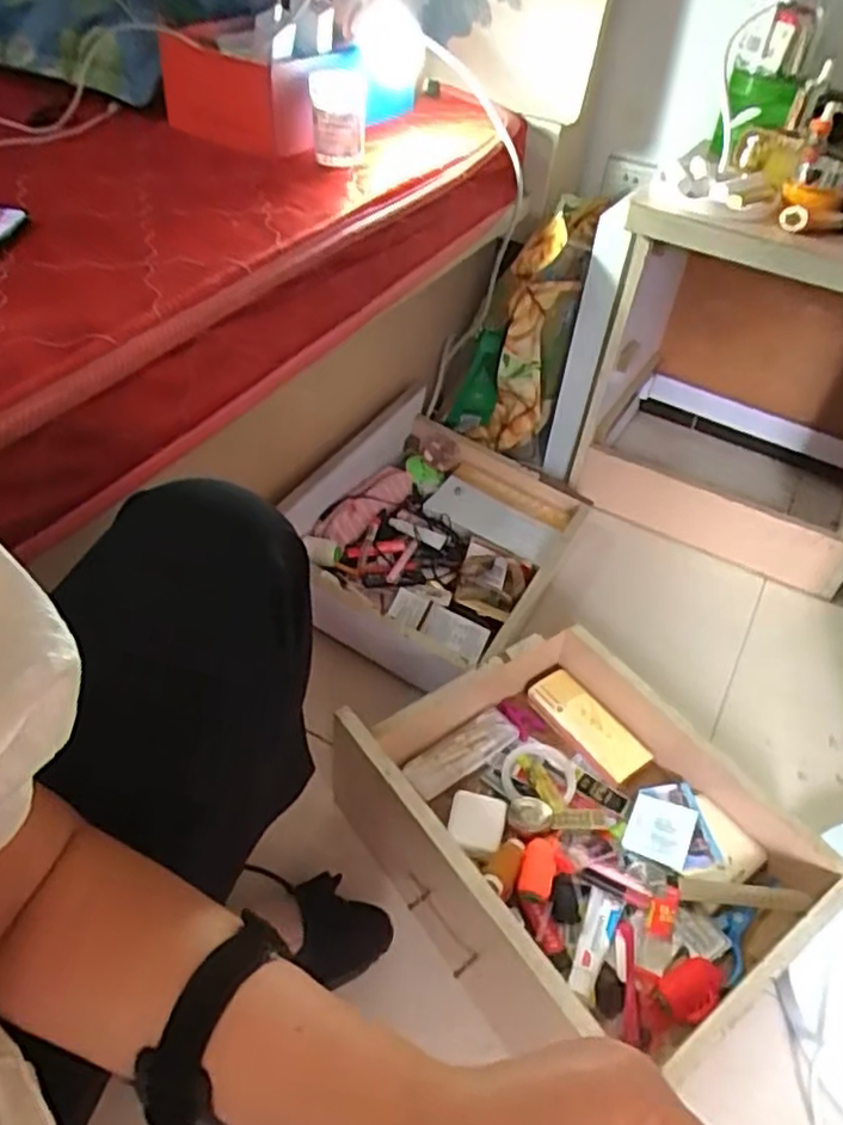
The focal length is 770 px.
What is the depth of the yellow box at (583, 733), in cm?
84.4
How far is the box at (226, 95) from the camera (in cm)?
84.4
